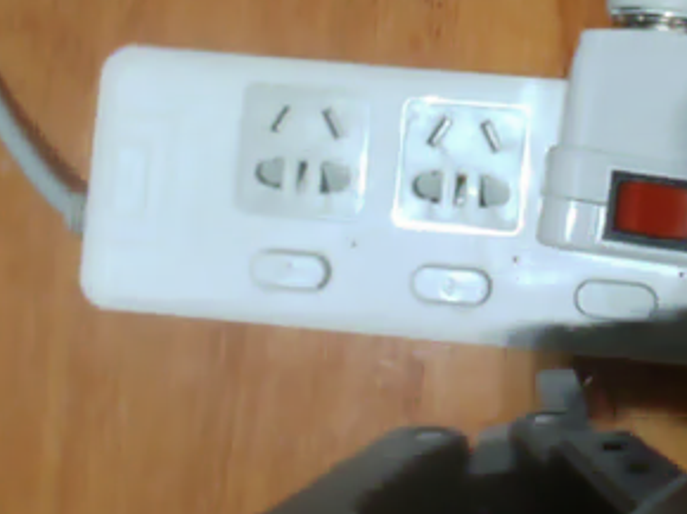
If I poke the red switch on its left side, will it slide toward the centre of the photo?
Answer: no
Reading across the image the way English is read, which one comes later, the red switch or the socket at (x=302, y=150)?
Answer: the red switch
